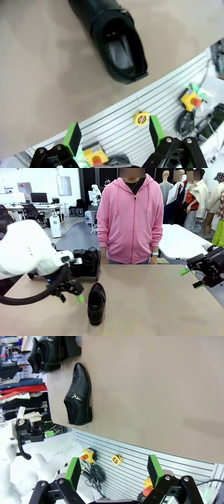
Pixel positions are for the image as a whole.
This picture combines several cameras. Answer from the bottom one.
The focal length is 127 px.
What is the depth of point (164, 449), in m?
0.346
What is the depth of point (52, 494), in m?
0.085
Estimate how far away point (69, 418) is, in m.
0.529
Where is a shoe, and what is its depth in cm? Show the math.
Position in the image: (78, 397)
Edges: (65, 394), (90, 393)
Size in the image = √((90 − 65)² + (394 − 393)²) = 25 px
True size ≈ 10.5 cm
Distance from the camera = focal length × true size ÷ size in the image = 127 × 10.5 ÷ 25 = 53.3 cm
